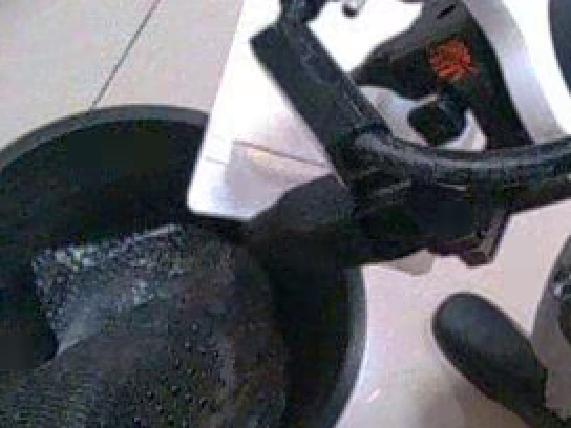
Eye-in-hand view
Is the camera closer to the point at (x=460, y=298) than to the point at (x=196, y=370)? True or false?
Answer:
false
Distance of the point at (x=412, y=254) from the lens?
Answer:
Around 0.254 meters.
Hey, which is nearer the camera, the point at (x=240, y=393) or the point at (x=192, y=405)?
Answer:
The point at (x=192, y=405) is closest.
